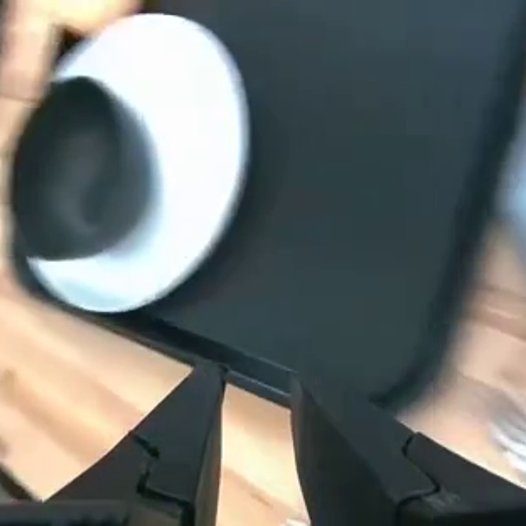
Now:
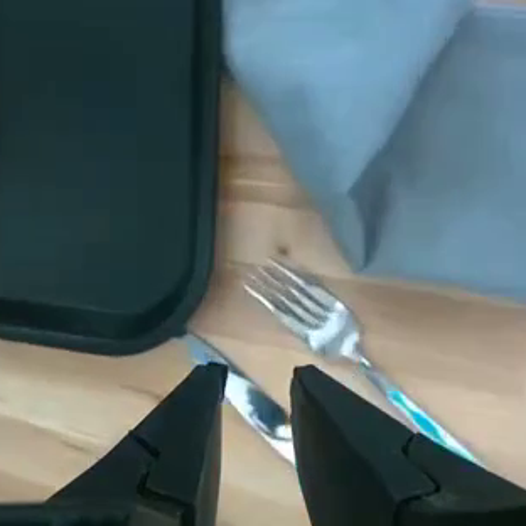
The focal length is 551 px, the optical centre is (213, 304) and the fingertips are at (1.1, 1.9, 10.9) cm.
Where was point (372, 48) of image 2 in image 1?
out of view
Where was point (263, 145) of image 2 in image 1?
[519, 286]
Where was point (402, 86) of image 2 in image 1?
out of view
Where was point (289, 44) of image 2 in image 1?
out of view
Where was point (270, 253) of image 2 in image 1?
[502, 377]
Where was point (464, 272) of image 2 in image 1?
out of view
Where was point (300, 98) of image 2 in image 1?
out of view
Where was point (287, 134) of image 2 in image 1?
out of view
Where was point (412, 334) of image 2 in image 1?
out of view
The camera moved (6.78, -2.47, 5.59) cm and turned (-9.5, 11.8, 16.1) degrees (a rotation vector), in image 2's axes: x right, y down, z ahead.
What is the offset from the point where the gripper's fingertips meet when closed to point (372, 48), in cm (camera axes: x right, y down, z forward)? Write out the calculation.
In image 1: out of view, so can't triangulate
Depth by eye ≈ 23.1 cm
Right of the camera ≈ 6.7 cm
Down from the camera ≈ -10.9 cm
Offset = (right, down, depth) − fingertips = (6.7, -10.9, 23.1) − (1.1, 1.9, 10.9) = (5.6, -12.8, 12.2) cm
Would the fingertips close on that exact spot? no
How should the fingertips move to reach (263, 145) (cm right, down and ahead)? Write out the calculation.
In image 1: (519, 286)
Lens distortion: small
Without the rotation = (519, 286) rotated by (9.5, -11.8, -16.1) degrees = (364, 134)
Shift in x = 364 − 263 = 101 px
Pixels from centre = 364 − 213 = 151 px
Depth = (focal length × move right − pixels from centre × move ahead) / shift = (551 × 6.78 − 151 × 5.59) / 101 = (3735.78 − 844.09) / 101 = 2891.69 / 101 = 28.6 cm
Right of the camera = (x − centre x) × depth / focal length = (263 − 213) × 28.6 / 551 = 2.6 cm
Down from the camera = (y − centre y) × depth / focal length = (145 − 304) × 28.6 / 551 = -8.3 cm
Offset = (right, down, depth) − fingertips = (2.6, -8.3, 28.6) − (1.1, 1.9, 10.9) = (1.5, -10.2, 17.7) cm
Would the fingertips close on that exact spot? no
